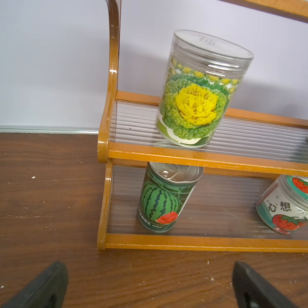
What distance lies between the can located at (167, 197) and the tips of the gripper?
0.136 meters
